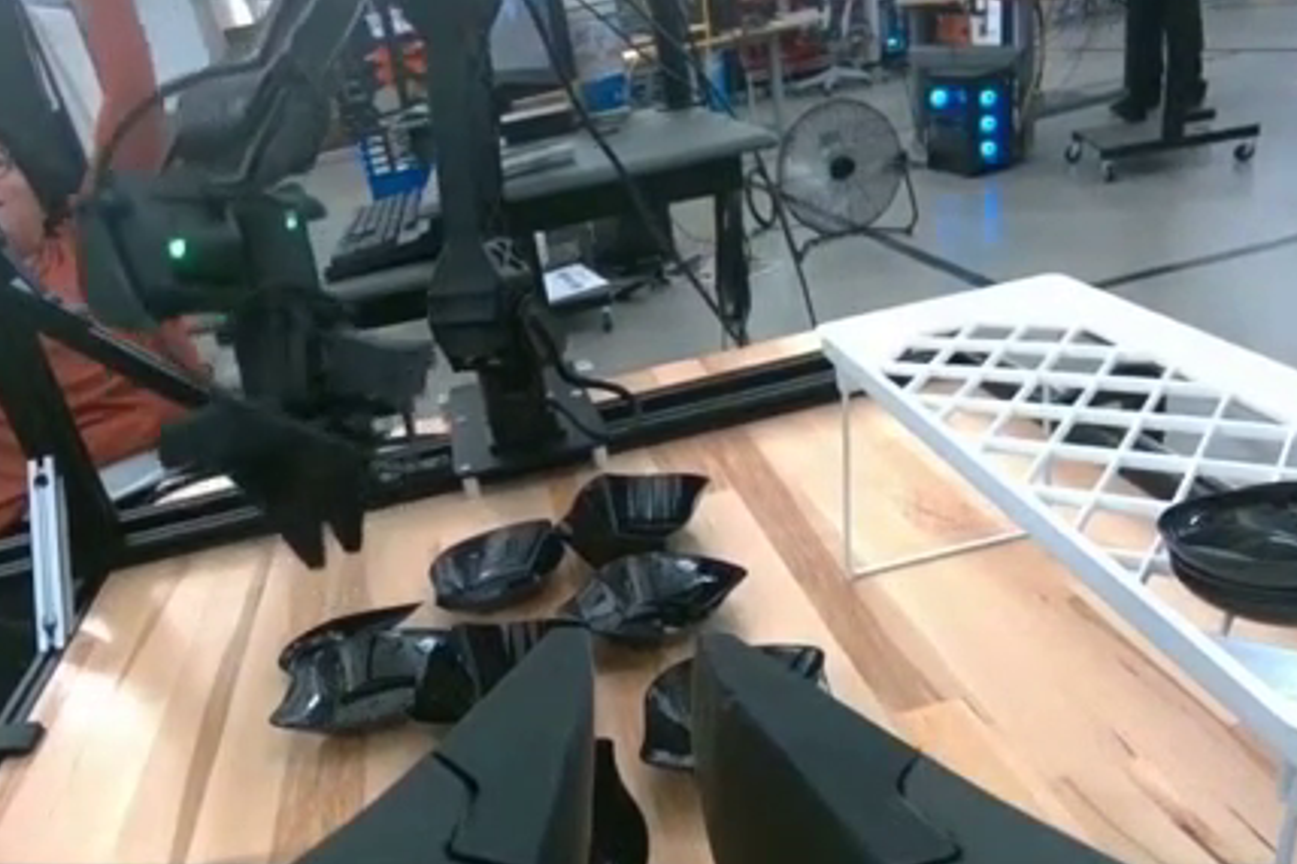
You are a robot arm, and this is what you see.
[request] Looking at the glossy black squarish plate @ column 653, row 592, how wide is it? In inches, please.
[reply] 3.5
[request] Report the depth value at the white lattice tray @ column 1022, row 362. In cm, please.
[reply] 44.1
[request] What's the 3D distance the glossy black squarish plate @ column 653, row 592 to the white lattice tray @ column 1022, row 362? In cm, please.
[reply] 23.0
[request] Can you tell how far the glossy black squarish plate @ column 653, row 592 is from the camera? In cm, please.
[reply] 57.0
